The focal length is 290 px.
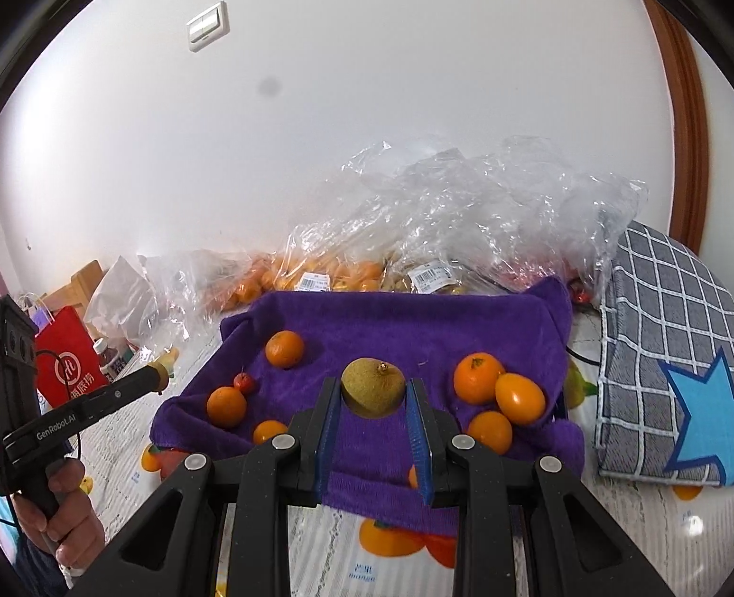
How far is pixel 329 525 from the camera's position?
0.154m

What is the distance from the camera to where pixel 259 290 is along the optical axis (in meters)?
0.448

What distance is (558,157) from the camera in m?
0.204

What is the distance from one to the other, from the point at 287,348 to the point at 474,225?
10.14 inches

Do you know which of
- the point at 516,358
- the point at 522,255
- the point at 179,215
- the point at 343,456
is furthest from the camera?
the point at 179,215

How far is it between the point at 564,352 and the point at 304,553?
9.92 inches

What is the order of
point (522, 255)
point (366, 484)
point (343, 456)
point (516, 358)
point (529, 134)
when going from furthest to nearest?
point (529, 134), point (522, 255), point (516, 358), point (343, 456), point (366, 484)

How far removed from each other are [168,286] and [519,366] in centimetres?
44.6

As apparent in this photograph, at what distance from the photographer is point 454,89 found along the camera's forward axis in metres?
0.322

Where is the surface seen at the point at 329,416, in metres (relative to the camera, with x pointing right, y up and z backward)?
(-0.013, -0.039, -0.092)

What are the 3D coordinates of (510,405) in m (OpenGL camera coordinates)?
(0.099, -0.073, -0.174)

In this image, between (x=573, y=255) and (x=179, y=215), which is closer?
(x=573, y=255)

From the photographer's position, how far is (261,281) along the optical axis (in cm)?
46.0

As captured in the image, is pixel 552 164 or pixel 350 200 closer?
pixel 552 164

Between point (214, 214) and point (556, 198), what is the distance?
562 mm

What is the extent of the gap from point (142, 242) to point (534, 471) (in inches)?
33.46

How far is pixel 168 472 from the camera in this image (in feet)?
0.638

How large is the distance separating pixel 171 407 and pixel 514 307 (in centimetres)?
35.2

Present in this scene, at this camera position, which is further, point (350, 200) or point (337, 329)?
point (350, 200)

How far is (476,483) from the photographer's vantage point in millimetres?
58

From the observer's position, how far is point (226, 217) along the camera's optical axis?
0.504 metres

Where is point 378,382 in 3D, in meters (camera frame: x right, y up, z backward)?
(0.005, -0.033, -0.112)

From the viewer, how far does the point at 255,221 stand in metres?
0.495
